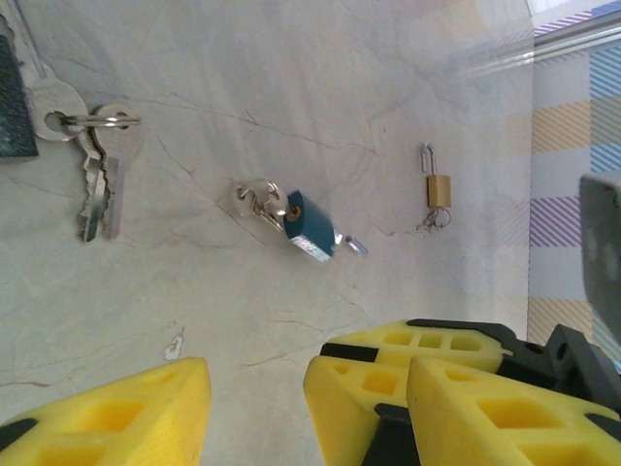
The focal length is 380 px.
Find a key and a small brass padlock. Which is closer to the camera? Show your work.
Key: pixel (119, 145), depth ≈ 11.4 cm
Small brass padlock: pixel (439, 183), depth ≈ 28.7 cm
Compare the depths: 11.4 < 28.7
Answer: key
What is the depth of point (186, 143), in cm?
13.3
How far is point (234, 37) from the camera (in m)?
0.150
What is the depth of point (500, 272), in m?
0.455
